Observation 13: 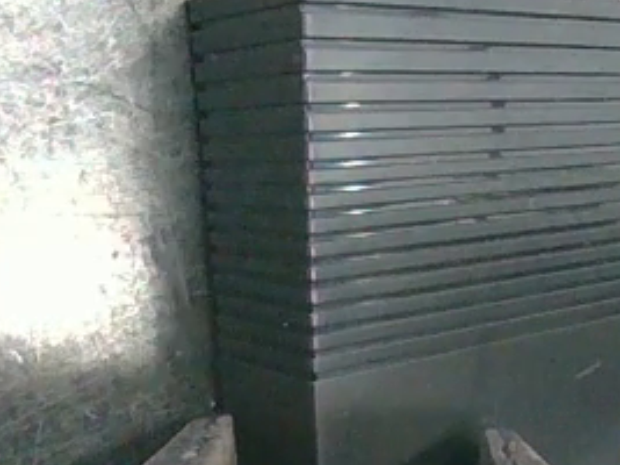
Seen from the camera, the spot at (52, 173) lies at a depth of 13.6 centimeters.
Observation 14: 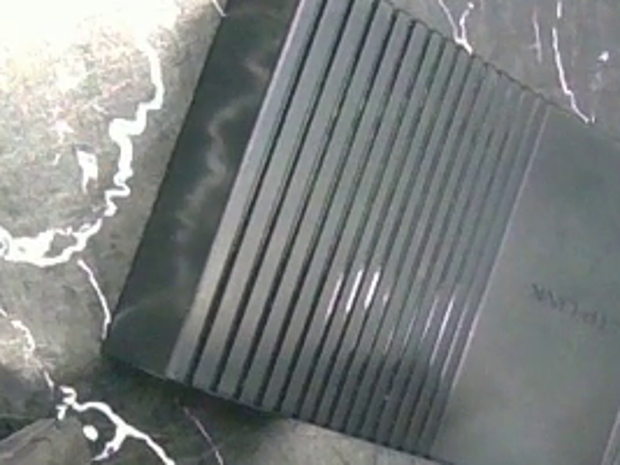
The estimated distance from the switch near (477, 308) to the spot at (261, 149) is 4.6 centimeters.
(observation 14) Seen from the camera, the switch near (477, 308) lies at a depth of 16.7 centimeters.
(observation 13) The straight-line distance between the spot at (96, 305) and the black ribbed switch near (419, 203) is 4.6 centimeters.
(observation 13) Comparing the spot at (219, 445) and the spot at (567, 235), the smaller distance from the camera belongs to the spot at (219, 445).
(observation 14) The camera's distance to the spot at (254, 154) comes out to 15.0 centimeters.
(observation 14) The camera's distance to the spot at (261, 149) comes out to 15.0 centimeters.
